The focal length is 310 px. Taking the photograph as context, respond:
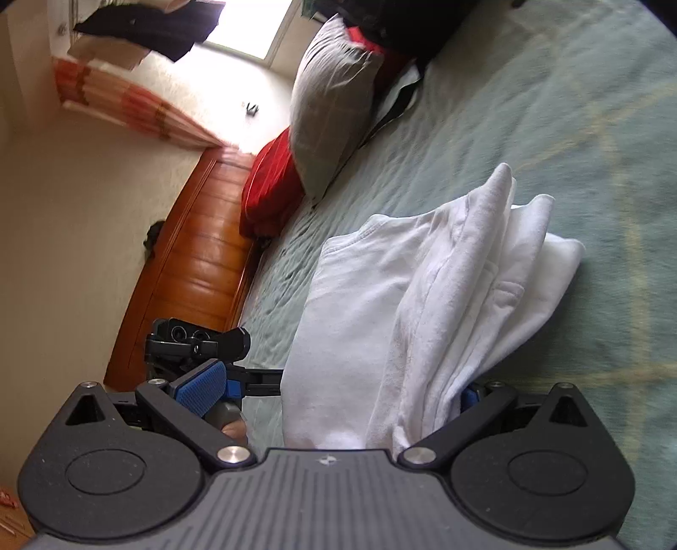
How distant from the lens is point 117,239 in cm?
137.7

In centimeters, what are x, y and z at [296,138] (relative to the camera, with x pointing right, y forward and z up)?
(-8.4, 77.0, 40.8)

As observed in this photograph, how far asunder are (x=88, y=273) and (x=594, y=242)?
69.97 inches

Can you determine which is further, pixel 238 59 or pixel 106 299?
pixel 238 59

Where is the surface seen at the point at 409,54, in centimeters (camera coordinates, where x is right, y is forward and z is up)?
(14.6, 43.3, 42.3)

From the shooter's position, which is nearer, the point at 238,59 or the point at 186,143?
the point at 186,143

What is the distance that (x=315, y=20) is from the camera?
56.76 inches

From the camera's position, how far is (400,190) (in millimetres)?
379

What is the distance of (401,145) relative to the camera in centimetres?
42.4

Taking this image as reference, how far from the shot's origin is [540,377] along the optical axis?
12.6 cm

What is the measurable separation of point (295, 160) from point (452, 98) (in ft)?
1.844

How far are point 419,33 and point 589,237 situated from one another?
1.494ft

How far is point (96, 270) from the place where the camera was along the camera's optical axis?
128.8cm

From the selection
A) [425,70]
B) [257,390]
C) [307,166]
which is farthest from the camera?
[307,166]

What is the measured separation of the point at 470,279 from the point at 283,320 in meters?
0.594

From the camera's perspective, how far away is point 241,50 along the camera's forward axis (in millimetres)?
2083

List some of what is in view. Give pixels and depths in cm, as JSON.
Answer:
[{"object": "green bedspread", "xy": [571, 127], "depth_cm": 14.4}]

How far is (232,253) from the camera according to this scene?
5.022 feet
